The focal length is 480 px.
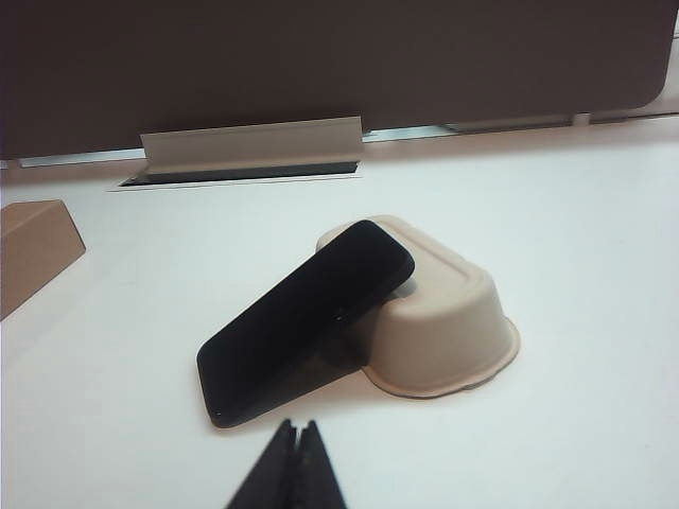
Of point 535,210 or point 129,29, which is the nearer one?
point 535,210

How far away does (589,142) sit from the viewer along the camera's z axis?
2.128ft

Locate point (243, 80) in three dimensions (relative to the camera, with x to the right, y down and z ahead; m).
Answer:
(-0.156, -0.265, 0.742)

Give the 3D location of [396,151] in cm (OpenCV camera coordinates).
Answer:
(7.6, -15.3, 72.5)

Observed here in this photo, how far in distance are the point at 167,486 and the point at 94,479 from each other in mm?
46

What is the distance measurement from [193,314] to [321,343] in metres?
0.17

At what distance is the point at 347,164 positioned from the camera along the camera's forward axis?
703 millimetres

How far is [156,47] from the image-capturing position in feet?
2.41

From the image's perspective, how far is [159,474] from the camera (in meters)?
0.28

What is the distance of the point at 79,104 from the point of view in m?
0.82

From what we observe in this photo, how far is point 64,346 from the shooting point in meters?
0.40

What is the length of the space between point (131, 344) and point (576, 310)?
347 mm

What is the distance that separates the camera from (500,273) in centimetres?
41.0

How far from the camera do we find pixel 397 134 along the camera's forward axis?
77.9 centimetres

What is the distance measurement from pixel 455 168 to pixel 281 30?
0.32 metres

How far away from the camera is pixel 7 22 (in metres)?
0.75

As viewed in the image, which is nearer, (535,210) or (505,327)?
(505,327)

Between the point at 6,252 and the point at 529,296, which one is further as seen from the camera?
the point at 6,252

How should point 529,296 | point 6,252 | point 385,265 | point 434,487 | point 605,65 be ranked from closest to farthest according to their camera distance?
1. point 434,487
2. point 385,265
3. point 529,296
4. point 6,252
5. point 605,65

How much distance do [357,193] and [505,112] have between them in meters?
0.28

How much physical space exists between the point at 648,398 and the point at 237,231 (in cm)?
42.1

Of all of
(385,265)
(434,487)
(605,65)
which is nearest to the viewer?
(434,487)

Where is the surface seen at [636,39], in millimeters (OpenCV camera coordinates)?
(381, -280, 633)
